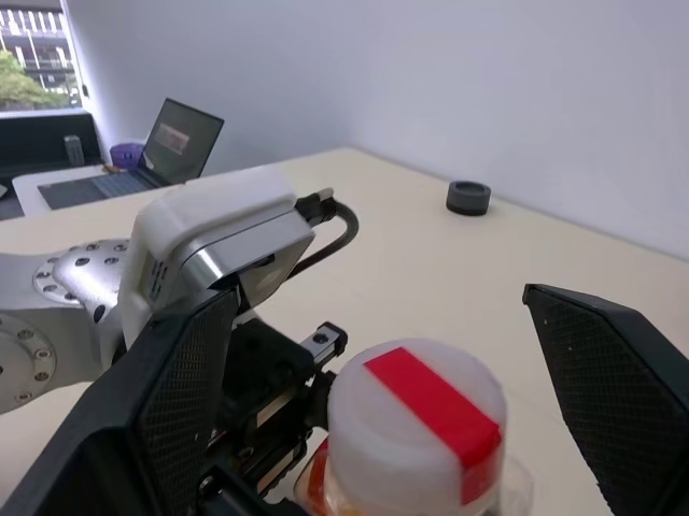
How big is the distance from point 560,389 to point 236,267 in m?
0.081

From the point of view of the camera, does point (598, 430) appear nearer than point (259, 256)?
Yes

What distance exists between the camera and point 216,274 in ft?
0.354

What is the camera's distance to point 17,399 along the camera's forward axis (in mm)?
177

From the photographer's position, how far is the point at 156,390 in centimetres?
6.2

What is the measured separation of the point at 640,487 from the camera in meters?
0.065

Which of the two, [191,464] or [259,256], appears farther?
[259,256]

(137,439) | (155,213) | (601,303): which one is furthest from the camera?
(155,213)

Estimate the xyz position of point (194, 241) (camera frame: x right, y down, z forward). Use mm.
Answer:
(-37, -4, 110)

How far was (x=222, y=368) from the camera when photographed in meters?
0.090

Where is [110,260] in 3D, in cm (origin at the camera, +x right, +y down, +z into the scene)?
(-11.2, 0.2, 20.6)

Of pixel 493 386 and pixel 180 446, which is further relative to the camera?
pixel 493 386

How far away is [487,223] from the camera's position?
24.19 inches

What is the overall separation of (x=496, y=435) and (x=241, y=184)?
0.305 feet

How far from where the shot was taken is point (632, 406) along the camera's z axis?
0.066 meters

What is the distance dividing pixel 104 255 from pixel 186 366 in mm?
165

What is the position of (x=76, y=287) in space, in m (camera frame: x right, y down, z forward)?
(-0.118, 0.014, 0.189)

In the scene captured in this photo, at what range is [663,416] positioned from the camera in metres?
0.060

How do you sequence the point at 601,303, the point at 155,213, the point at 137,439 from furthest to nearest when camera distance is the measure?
the point at 155,213 → the point at 601,303 → the point at 137,439

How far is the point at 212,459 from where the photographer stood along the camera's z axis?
0.405 feet

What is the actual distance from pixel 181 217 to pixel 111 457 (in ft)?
0.215

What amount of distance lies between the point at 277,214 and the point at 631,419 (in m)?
0.097

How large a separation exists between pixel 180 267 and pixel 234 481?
63 mm
